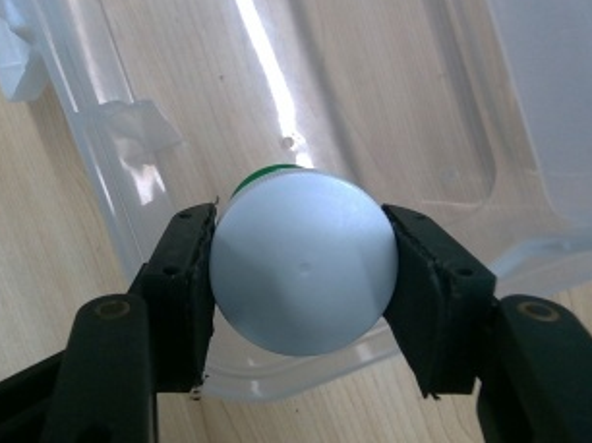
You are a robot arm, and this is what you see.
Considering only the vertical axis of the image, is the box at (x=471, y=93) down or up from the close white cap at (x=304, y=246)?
Up.
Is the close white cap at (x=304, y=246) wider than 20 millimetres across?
Yes.
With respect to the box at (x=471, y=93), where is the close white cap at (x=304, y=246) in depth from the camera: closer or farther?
Closer.
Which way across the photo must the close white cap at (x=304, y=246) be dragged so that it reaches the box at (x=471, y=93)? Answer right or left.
Right.
